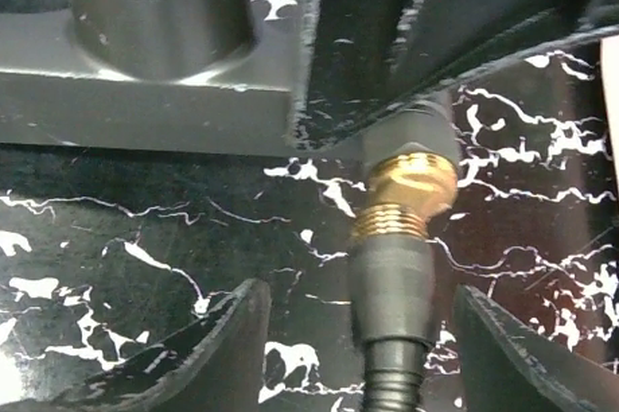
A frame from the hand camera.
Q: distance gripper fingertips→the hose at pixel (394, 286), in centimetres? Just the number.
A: 2.3
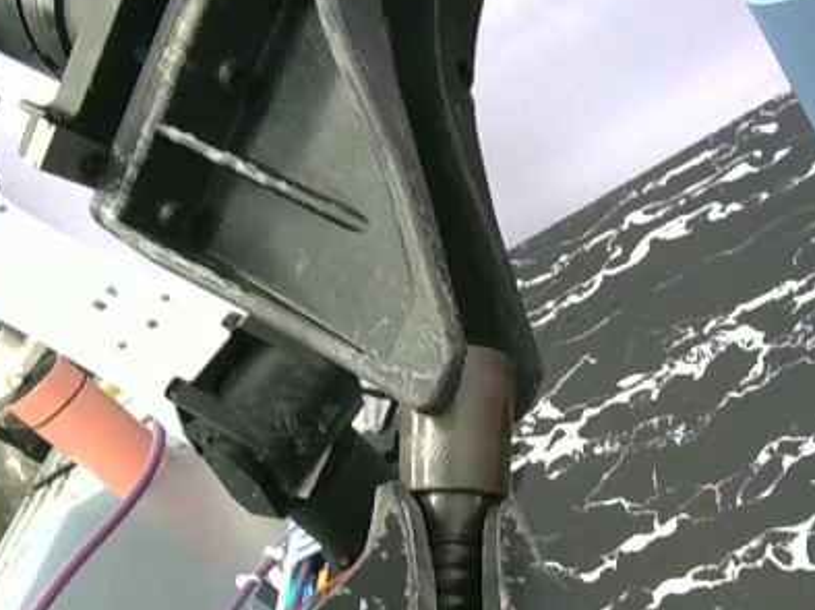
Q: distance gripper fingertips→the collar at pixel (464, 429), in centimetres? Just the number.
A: 2.0
